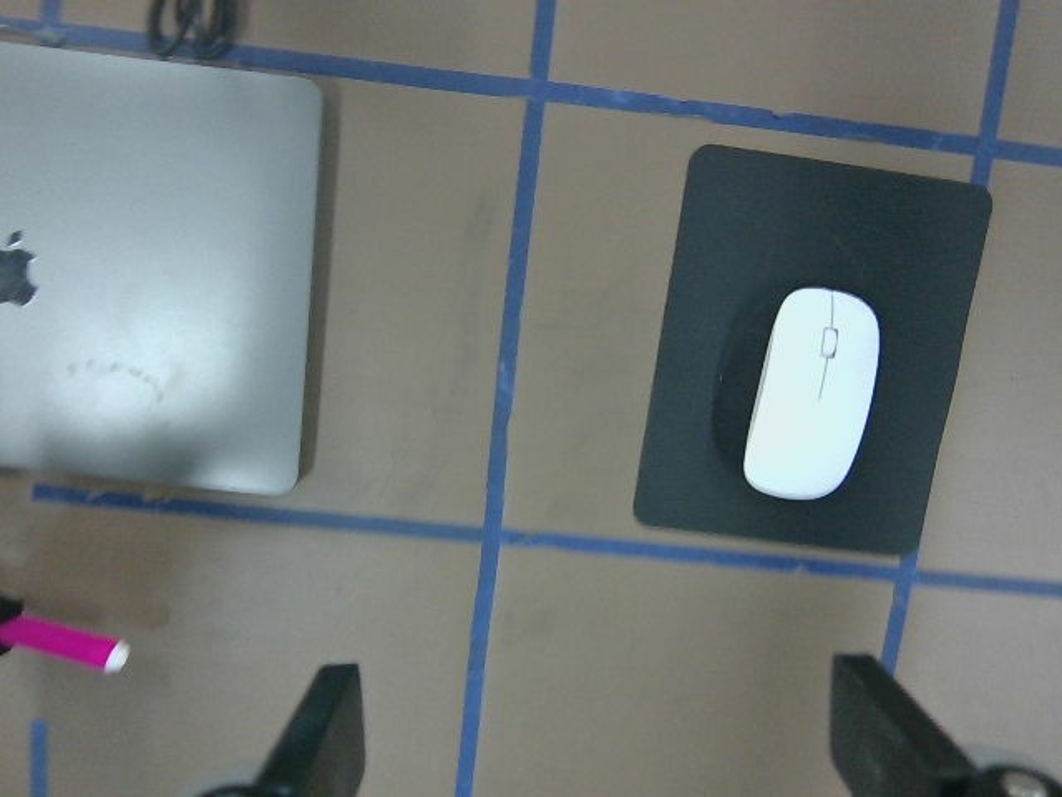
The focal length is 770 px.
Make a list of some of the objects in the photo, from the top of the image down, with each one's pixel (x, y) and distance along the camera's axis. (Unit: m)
1. black cable: [208, 37], 0.383 m
2. silver laptop: [158, 220], 0.390 m
3. black mouse pad: [755, 228], 0.406 m
4. white computer mouse: [818, 374], 0.395 m

